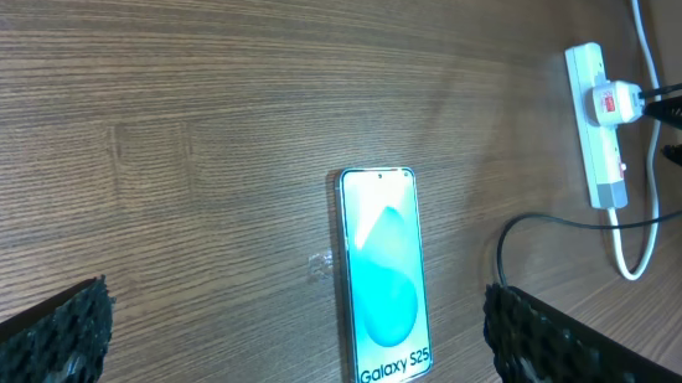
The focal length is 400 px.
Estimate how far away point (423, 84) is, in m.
0.333
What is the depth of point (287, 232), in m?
0.243
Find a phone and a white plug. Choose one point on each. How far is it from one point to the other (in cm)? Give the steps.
Phone: at (388, 337), depth ≈ 26.4 cm
White plug: at (618, 102), depth ≈ 44.4 cm
Offset in the image plane ≈ 34.6 cm
Depth offset = 44.4 − 26.4 = 18.0 cm
Total distance = √(offset in the image plane² + depth offset²) = √(34.6² + 18.0²) = 39.0 cm
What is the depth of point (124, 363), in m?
0.186
